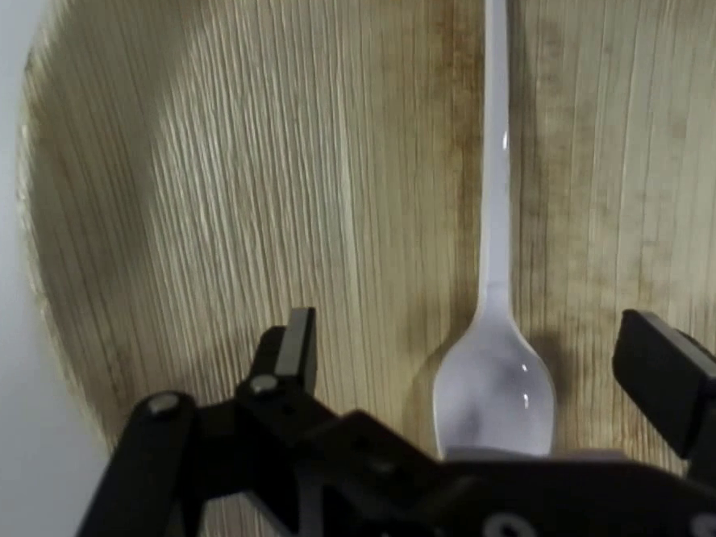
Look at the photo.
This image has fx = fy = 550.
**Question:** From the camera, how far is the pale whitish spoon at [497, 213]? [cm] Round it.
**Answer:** Approx. 17cm.

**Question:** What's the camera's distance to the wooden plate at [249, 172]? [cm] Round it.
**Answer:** Approx. 18cm.

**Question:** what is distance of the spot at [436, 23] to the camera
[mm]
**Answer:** Approx. 170mm.

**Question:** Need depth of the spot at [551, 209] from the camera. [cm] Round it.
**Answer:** Approx. 17cm.

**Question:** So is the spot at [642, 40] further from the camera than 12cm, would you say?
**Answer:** Yes.

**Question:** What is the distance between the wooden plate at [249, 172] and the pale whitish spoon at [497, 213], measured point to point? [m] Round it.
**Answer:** Approx. 0.08m.

